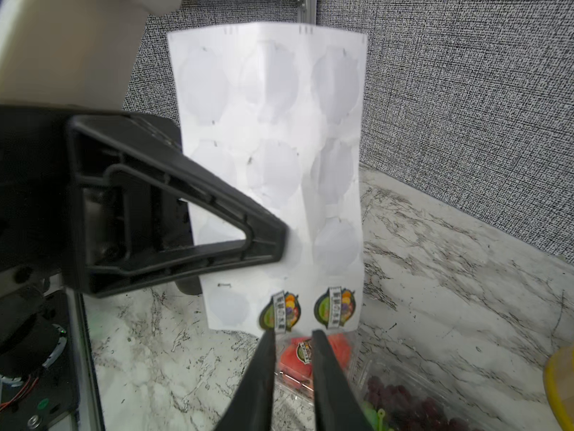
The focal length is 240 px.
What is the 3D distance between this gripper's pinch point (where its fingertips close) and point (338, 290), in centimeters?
2.7

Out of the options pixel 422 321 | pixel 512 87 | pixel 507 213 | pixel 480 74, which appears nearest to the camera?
pixel 422 321

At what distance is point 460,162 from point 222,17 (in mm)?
665

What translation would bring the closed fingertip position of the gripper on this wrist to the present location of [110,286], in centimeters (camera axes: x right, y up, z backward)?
(-7.3, 2.2, -0.1)

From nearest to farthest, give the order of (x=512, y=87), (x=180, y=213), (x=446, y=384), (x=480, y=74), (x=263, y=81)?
1. (x=263, y=81)
2. (x=180, y=213)
3. (x=446, y=384)
4. (x=512, y=87)
5. (x=480, y=74)

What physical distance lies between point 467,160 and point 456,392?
17.01 inches

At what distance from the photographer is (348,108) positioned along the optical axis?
3.42 inches

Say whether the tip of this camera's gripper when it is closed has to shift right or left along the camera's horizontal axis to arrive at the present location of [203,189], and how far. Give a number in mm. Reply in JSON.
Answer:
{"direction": "left", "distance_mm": 33}

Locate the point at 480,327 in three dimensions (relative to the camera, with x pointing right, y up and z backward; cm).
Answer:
(29.9, -16.1, -36.7)

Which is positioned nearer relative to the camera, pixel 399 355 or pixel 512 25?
pixel 399 355

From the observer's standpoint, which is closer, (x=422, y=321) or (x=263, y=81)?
(x=263, y=81)

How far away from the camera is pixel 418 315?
1.268ft

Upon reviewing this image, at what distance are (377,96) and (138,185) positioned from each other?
703 millimetres

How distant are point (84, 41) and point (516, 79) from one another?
23.98 inches

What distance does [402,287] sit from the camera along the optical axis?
0.425 meters

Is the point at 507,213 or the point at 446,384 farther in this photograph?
the point at 507,213

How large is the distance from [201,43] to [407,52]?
64.1cm

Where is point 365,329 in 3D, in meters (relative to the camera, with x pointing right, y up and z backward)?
(0.122, -0.165, -0.375)

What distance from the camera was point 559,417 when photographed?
0.930 feet

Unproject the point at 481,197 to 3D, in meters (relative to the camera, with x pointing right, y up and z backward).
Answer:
(0.436, 0.038, -0.524)

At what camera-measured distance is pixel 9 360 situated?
0.309 meters

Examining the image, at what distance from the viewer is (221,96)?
84mm

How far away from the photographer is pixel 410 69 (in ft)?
1.824

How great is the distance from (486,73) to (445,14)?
14.0 centimetres

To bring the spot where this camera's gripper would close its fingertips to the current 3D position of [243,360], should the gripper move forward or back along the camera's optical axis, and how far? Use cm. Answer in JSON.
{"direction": "forward", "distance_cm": 25.5}

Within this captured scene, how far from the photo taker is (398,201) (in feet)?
1.960

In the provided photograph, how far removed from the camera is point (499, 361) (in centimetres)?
33.4
